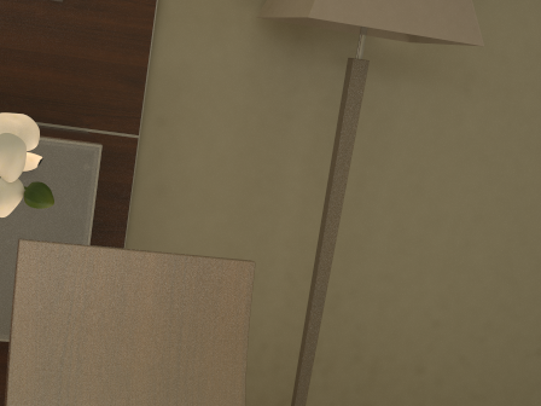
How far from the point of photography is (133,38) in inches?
126

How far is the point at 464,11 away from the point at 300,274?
1.02 meters

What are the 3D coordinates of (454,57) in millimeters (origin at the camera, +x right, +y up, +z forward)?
(587, 462, 3531)

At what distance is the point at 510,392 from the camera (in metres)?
3.80

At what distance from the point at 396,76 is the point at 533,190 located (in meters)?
0.64

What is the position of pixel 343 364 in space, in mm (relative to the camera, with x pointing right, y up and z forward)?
(246, -544, 3601)

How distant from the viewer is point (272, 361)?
139 inches

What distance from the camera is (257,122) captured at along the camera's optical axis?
3.38 m

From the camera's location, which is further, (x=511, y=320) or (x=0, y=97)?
(x=511, y=320)

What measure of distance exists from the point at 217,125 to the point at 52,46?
0.56m

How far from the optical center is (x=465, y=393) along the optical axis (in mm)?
3752

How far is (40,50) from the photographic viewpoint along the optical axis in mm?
3120

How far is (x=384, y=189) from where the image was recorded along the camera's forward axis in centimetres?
354

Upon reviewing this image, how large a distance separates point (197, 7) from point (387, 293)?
1125mm

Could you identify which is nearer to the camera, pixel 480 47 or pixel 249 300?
pixel 249 300

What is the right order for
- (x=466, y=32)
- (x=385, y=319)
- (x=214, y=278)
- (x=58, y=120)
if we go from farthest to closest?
1. (x=385, y=319)
2. (x=58, y=120)
3. (x=466, y=32)
4. (x=214, y=278)

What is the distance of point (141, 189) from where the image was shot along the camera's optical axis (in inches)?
130

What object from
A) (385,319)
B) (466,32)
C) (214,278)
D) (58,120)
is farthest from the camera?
(385,319)

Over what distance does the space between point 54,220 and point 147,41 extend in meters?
0.66

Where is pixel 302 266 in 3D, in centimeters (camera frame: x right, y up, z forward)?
(10, -21, 350)

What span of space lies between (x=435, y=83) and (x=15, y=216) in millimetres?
1453

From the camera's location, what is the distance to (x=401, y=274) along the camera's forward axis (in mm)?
3607
